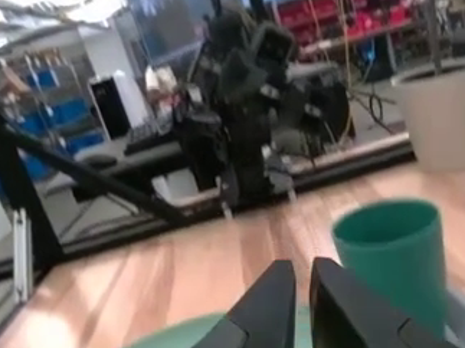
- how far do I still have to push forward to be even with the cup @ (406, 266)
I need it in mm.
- 175 mm
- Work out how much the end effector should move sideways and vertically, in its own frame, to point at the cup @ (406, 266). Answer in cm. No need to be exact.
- right: 9 cm and down: 9 cm
